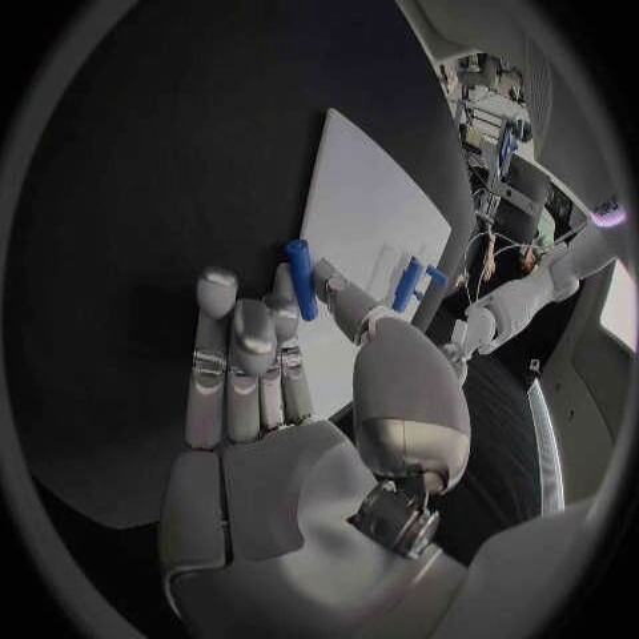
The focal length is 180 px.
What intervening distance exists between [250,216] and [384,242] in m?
0.141

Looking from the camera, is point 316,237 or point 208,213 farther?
point 316,237

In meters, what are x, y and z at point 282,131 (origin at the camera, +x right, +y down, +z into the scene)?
(-0.018, -0.084, 0.079)

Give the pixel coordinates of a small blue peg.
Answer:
[302,278]

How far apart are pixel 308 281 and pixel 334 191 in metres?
0.055

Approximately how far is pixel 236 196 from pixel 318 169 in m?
0.052

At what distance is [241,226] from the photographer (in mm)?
96

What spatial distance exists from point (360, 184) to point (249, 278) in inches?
4.00

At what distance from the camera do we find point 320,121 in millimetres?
86

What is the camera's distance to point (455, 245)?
411 mm

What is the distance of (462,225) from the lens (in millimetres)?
378

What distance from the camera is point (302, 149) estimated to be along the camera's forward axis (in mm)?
91

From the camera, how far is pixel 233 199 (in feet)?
0.280

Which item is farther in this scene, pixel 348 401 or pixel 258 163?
pixel 348 401

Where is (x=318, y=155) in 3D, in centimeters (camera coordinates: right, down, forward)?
(0.3, -8.2, 9.4)

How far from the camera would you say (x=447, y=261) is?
42.1 cm

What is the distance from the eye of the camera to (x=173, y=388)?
116 millimetres

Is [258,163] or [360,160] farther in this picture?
[360,160]
